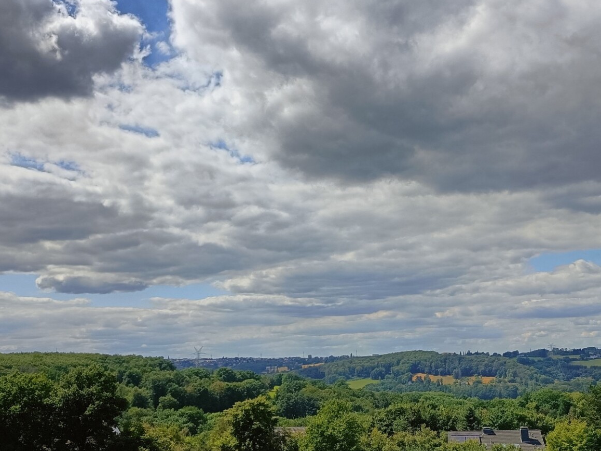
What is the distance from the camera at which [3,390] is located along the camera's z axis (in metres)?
48.5

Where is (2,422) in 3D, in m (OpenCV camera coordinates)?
(-24.22, 16.14, 47.53)

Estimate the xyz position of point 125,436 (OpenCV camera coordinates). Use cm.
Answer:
(-1454, 1769, 4807)

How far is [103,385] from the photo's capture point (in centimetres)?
5007

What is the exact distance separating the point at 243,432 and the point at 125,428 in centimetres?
1091

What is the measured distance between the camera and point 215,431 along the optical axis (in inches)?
2816

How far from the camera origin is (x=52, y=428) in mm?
48475

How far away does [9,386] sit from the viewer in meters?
48.7

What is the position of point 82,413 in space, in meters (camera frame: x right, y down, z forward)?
(-18.21, 15.87, 48.39)

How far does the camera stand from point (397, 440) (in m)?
58.4

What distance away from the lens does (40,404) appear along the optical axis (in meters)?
48.6

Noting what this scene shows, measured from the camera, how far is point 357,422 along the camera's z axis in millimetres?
55680

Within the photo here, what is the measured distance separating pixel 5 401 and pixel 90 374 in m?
6.56

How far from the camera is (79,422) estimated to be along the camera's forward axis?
48.4 metres

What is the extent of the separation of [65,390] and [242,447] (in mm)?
16622
